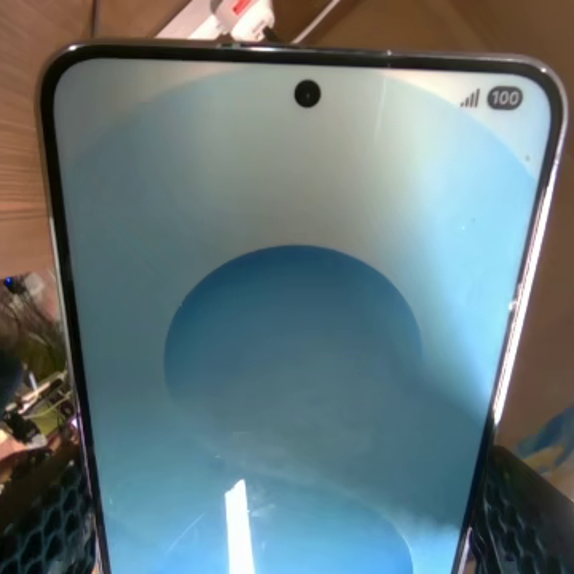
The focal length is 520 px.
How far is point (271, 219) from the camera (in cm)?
7.2
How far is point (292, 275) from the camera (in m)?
0.075
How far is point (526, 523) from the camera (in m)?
0.072
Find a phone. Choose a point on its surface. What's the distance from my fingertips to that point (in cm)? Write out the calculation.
Where the fingertips would meet: at (279, 471), depth ≈ 9.5 cm
Phone: at (300, 190), depth ≈ 7.1 cm
Ahead = object depth - fingertip depth = 7.1 - 9.5 = -2.4 cm
Right of the fingertips ≈ 0.3 cm
Down from the fingertips ≈ -4.7 cm
Distance = √(ahead² + right² + down²) = √((-2.4)² + 0.3² + (-4.7)²) = 5.3 cm
